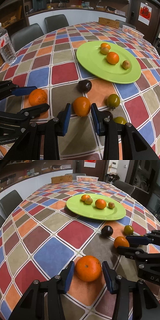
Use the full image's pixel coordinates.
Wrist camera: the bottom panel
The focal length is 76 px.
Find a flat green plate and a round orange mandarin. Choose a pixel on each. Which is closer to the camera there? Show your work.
Flat green plate: pixel (89, 213), depth ≈ 21.7 cm
Round orange mandarin: pixel (88, 268), depth ≈ 9.8 cm
Depths: 9.8 < 21.7
Answer: round orange mandarin
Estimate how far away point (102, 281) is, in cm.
11.7
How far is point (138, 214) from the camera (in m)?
0.291
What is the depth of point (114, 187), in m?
0.638
